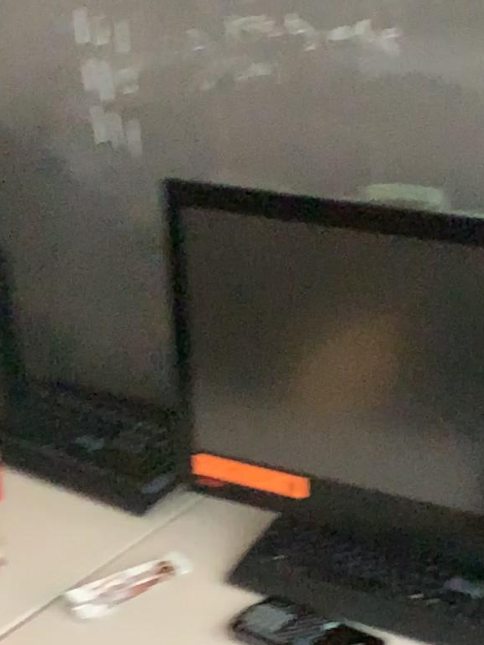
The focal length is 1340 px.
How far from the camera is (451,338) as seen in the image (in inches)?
54.4

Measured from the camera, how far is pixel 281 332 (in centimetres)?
150

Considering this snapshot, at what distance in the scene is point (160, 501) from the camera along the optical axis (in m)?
1.75

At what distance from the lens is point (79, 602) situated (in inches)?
60.7

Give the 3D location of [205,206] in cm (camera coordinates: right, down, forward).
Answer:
(-4, -14, 156)

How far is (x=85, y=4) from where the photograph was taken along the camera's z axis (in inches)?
71.9

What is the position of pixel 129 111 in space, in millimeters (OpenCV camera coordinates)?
(-151, -287, 1838)

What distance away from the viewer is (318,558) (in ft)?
5.11

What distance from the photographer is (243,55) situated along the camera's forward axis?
1.69m

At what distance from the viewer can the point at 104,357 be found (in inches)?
79.8

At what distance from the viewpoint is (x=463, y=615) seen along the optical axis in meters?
1.45
